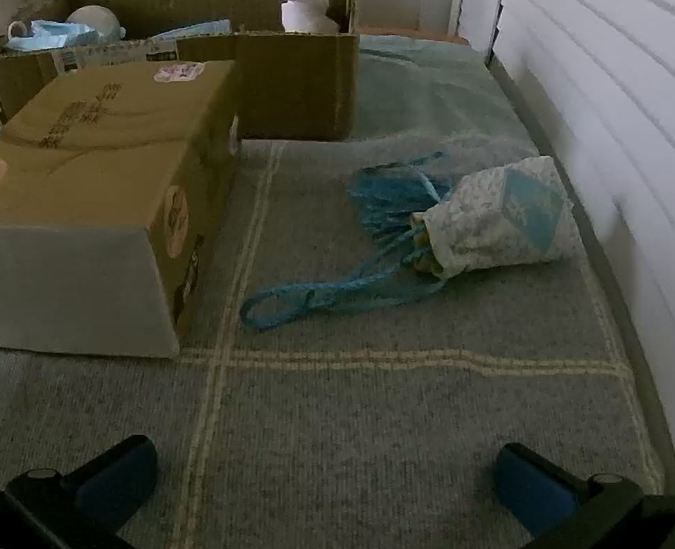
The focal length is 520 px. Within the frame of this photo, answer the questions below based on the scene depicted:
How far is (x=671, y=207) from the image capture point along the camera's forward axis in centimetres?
18.1

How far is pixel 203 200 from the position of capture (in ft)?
0.63

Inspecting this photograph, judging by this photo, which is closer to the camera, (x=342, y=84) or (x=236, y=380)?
(x=236, y=380)

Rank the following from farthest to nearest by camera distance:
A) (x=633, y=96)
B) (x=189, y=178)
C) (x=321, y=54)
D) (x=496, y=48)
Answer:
(x=496, y=48) → (x=321, y=54) → (x=633, y=96) → (x=189, y=178)

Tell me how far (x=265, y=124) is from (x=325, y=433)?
184mm

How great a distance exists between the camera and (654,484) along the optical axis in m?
0.14

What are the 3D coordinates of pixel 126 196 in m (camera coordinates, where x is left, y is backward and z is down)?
(0.062, -0.144, -0.024)

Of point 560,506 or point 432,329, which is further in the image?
point 432,329

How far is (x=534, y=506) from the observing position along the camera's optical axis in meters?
0.11

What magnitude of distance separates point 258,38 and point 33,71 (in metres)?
0.13

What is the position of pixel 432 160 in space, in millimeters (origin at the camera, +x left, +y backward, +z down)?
(-48, -263, -59)

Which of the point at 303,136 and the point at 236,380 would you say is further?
the point at 303,136

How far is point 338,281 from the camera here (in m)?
0.20

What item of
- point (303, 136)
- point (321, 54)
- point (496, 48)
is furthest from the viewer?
point (496, 48)

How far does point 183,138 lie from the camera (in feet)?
0.55

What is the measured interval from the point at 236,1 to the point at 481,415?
1.083 ft

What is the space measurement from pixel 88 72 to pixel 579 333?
246 mm

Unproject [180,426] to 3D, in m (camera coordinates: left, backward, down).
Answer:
(0.050, -0.155, 0.047)

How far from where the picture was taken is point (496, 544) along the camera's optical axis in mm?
128

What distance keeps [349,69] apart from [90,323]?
6.96 inches

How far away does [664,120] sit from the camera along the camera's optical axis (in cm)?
18.6

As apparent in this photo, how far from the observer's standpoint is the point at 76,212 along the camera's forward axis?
5.45 inches

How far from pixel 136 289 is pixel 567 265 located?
0.17 m
